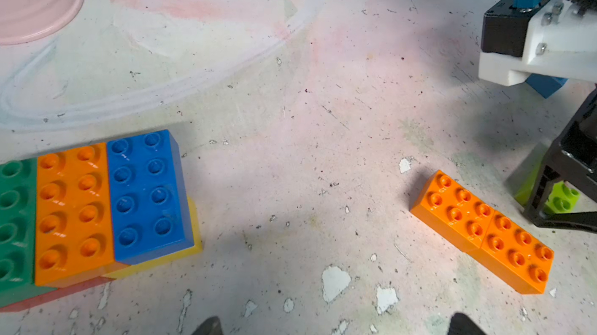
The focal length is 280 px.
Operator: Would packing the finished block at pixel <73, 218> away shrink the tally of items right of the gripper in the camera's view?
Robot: No.
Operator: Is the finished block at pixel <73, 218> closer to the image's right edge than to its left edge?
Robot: No.
